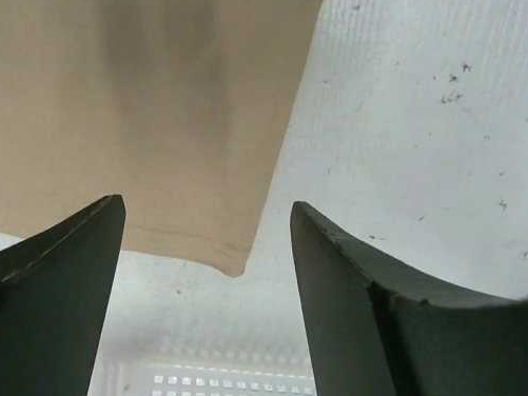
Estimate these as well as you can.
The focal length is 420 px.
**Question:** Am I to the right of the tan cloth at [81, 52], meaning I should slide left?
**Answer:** yes

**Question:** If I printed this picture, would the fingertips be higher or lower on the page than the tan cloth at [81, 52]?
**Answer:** lower

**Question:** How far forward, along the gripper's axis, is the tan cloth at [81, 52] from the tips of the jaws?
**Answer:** 8.2 centimeters

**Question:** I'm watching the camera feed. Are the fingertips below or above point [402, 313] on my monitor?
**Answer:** above

